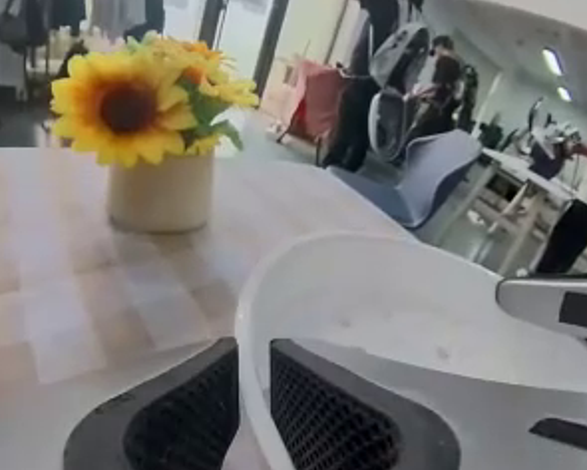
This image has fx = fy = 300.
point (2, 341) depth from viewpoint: 5.0 inches.
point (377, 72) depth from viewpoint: 65.6 inches.
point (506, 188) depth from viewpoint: 131.2 inches.
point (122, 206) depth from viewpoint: 8.8 inches.
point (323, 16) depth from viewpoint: 128.0 inches.
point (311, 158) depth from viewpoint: 104.0 inches.
